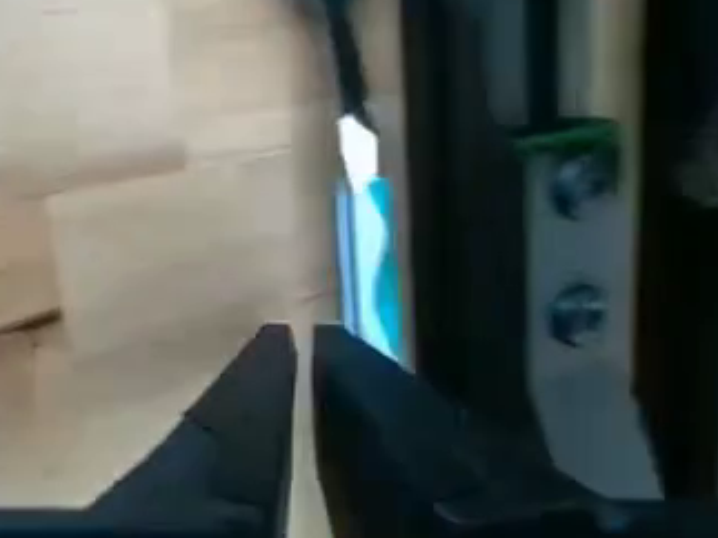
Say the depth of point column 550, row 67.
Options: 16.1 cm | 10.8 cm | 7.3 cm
10.8 cm
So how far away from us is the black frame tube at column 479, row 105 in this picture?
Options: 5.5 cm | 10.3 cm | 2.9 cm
10.3 cm
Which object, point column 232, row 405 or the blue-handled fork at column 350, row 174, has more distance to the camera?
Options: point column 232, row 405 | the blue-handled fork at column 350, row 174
the blue-handled fork at column 350, row 174
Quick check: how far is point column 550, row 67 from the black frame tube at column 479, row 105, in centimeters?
1.3 cm.
